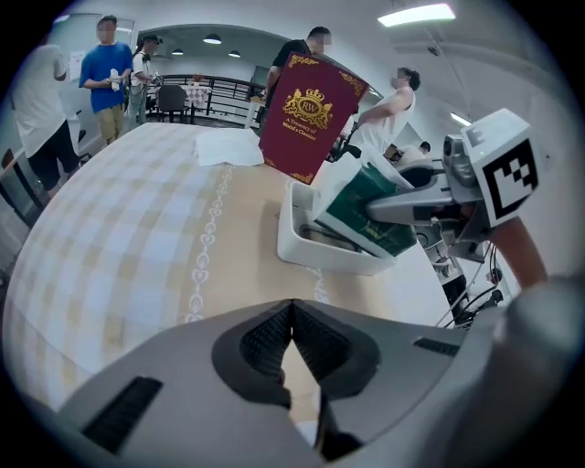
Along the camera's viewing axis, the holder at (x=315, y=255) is 7.0 inches out.
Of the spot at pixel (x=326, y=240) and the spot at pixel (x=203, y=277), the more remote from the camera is the spot at pixel (x=326, y=240).
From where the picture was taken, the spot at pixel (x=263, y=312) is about 3.3 inches away.
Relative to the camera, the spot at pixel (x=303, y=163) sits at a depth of 12.7 inches.
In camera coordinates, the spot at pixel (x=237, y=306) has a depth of 5.3 inches.
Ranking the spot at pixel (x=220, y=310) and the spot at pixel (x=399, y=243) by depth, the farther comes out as the spot at pixel (x=399, y=243).
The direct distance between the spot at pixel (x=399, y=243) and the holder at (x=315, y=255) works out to 5.2 inches.
